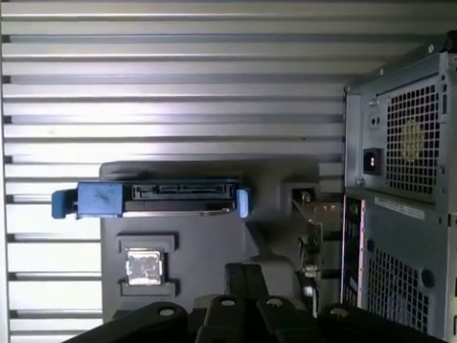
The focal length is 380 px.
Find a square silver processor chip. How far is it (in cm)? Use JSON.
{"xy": [144, 263], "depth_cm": 36.4}
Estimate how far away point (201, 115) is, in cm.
37.7
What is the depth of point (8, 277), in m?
0.383
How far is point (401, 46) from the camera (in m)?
0.374
